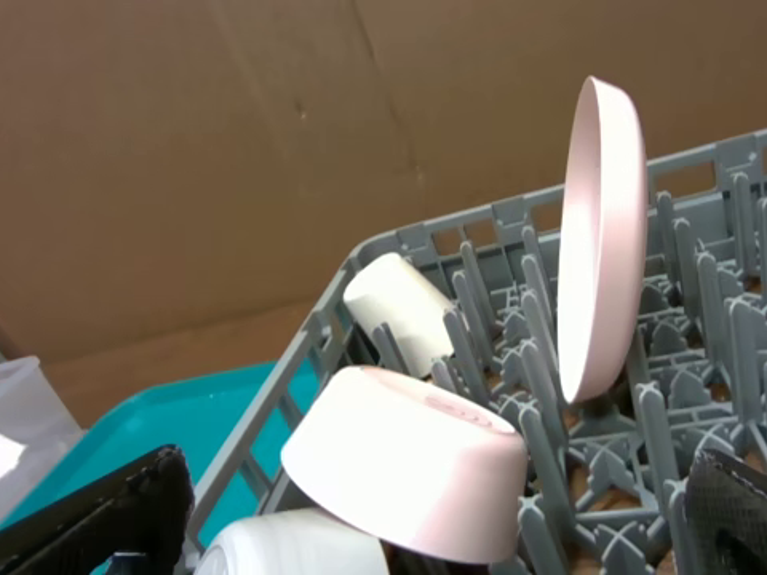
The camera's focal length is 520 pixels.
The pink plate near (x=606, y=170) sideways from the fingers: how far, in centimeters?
right by 7.0
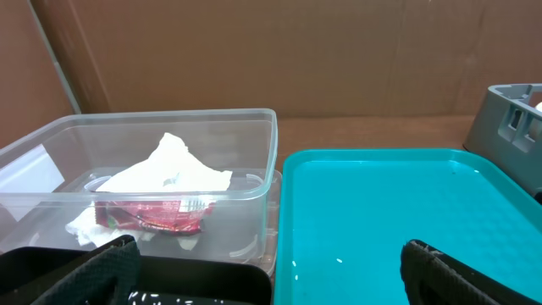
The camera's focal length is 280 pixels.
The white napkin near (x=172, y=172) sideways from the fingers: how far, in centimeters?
left by 13.0
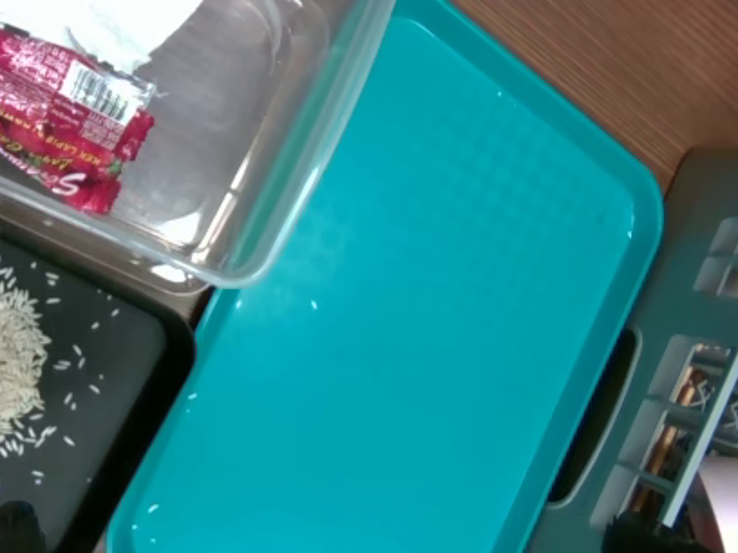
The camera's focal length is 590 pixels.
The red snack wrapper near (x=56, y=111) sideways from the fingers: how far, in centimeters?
left by 12.5
